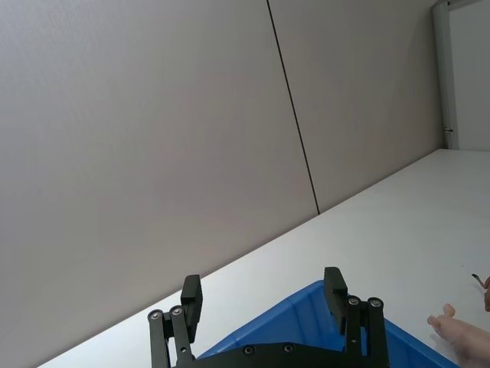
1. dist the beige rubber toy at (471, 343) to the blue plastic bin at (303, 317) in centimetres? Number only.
15.3
